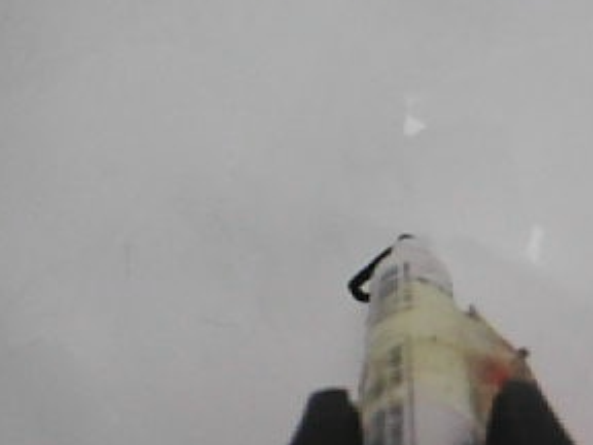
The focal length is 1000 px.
**Report the depth value at the point at (38, 110). In mm, please. No need to be exact. Leave out the unit.**
286

**Camera distance of the point at (381, 145) (mm)? No need to be exact. Leave out the unit.**
215

**please estimate depth for the point at (591, 330)
In mm, please. No need to be exact. Leave out the unit.**
178

**Out of the point at (591, 29) and the point at (15, 161), which one is the farther away?**
point at (15, 161)

**Say the depth of the point at (42, 159). In mm, please. No need to be exact. Leave out the unit.**
281

**What's the depth to the point at (233, 437) (mm)? No need to be exact. Leave out the unit.**
223

